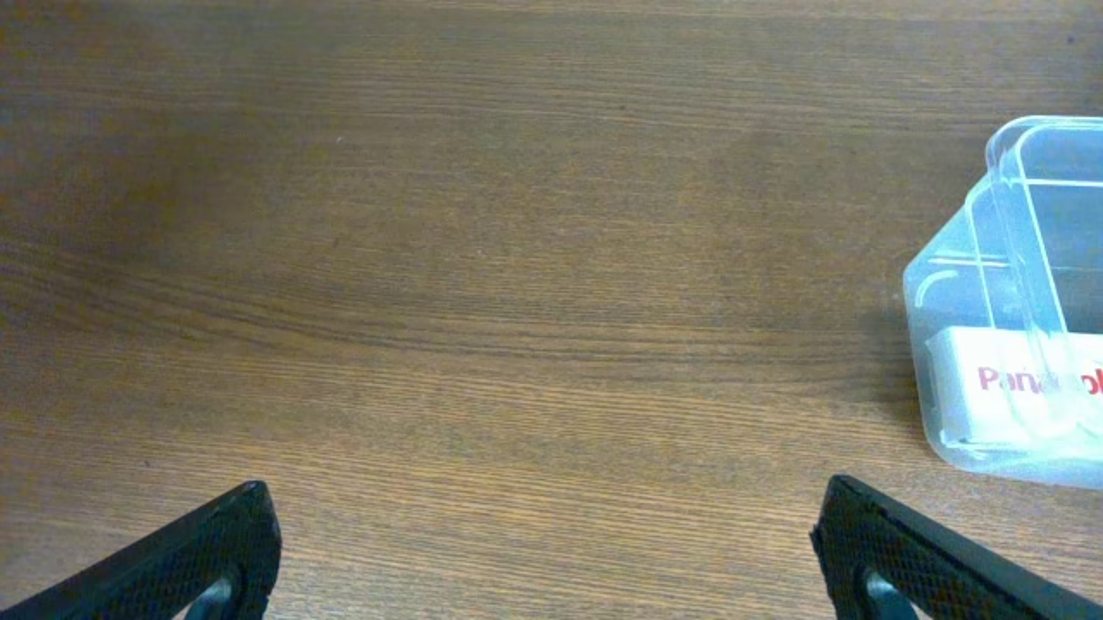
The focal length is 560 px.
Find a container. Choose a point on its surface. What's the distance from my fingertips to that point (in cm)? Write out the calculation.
Where the fingertips would meet: at (546, 510), depth ≈ 9.5 cm
Container: at (986, 341), depth ≈ 25.6 cm
Forward = object depth − fingertip depth = 25.6 − 9.5 = 16.1 cm
Right of the fingertips ≈ 20.2 cm
Down from the fingertips ≈ -2.0 cm
Straight-line distance = √(forward² + right² + down²) = √(16.1² + 20.2² + (-2.0)²) = 25.9 cm
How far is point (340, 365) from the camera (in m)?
0.311
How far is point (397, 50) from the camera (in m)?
0.416
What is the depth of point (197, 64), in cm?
42.6
